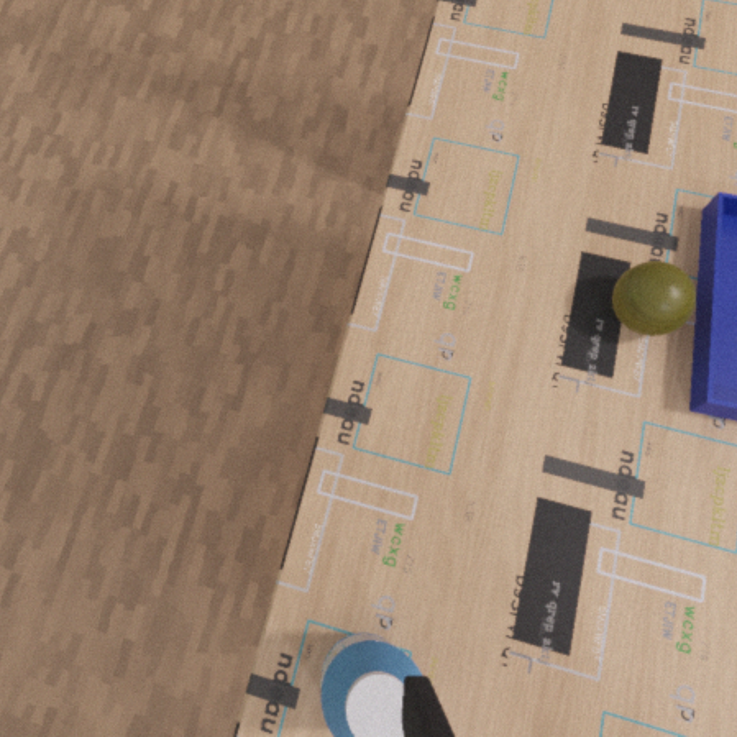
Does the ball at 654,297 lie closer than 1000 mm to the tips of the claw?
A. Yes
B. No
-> A
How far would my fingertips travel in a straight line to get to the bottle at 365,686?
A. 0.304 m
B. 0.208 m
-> B
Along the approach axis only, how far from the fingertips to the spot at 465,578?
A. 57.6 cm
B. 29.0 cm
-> B
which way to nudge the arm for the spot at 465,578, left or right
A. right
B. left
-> A
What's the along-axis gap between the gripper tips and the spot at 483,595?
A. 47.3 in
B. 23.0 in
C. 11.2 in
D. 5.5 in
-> C
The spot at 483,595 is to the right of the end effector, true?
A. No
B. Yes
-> B
